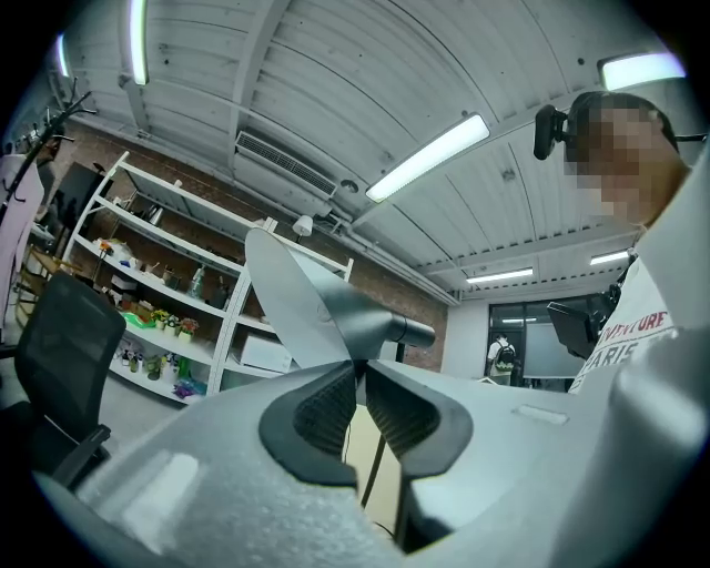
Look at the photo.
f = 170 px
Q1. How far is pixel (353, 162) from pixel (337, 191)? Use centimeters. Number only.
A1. 52.8

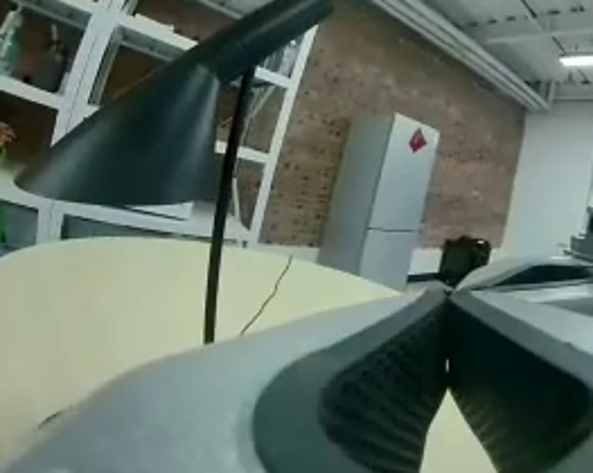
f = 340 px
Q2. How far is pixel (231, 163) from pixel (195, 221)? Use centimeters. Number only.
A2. 156.5

